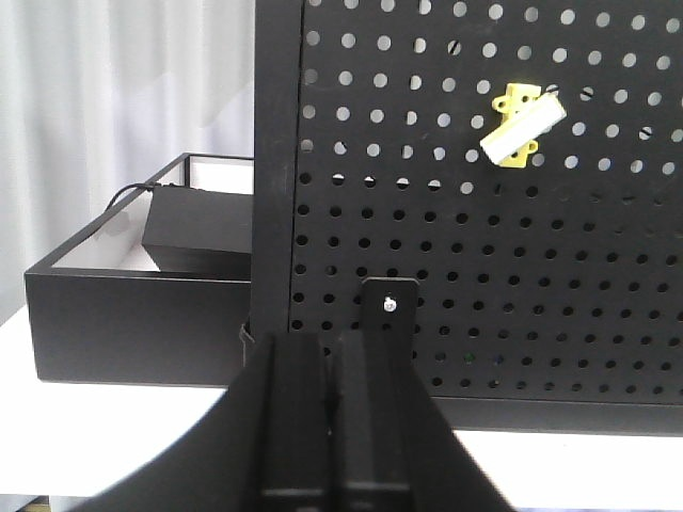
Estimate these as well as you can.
Out of the spot at pixel (493, 31) and the spot at pixel (151, 473), closest to the camera is the spot at pixel (151, 473).
The depth of the spot at pixel (337, 69) minus the depth of the spot at pixel (252, 396) comes out to 15.1 cm.
Comparing the spot at pixel (64, 152) and the spot at pixel (349, 134), the smaller distance from the camera belongs to the spot at pixel (349, 134).
The camera sees the spot at pixel (352, 133) at a depth of 24.6 cm.
As the crow flies, the spot at pixel (493, 31) to the spot at pixel (64, 152) is 92.7 cm.
